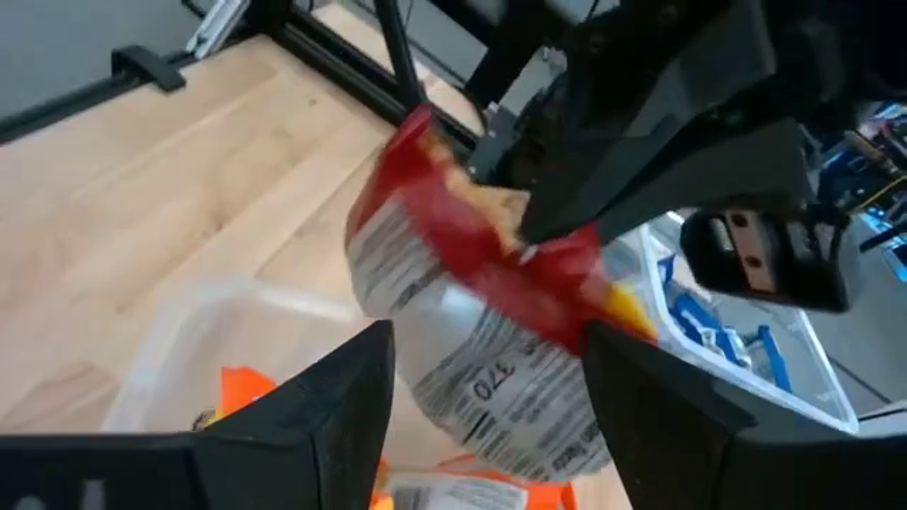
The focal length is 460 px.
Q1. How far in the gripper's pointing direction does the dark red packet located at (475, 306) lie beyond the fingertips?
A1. 1.1 centimeters more.

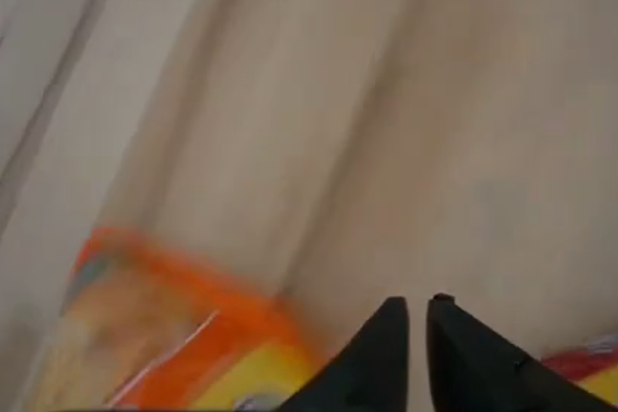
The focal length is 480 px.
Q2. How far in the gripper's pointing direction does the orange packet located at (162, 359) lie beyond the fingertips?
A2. 4.3 centimeters more.

